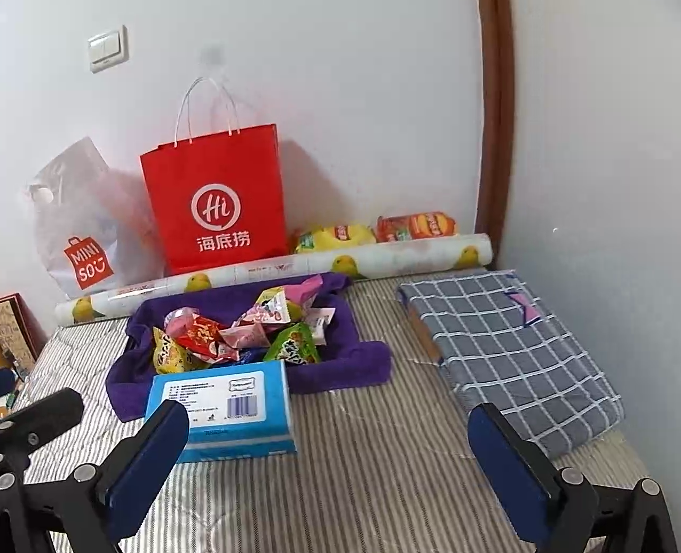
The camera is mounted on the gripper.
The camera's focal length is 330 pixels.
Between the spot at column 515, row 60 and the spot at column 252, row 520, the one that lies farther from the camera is the spot at column 515, row 60.
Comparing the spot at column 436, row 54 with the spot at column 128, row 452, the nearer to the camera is the spot at column 128, row 452.
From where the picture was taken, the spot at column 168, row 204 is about 19.5 inches away.
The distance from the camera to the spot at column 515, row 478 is 2.7 inches.
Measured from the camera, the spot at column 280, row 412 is 11.4 inches away.
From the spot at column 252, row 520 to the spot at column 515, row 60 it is 35.1 inches.
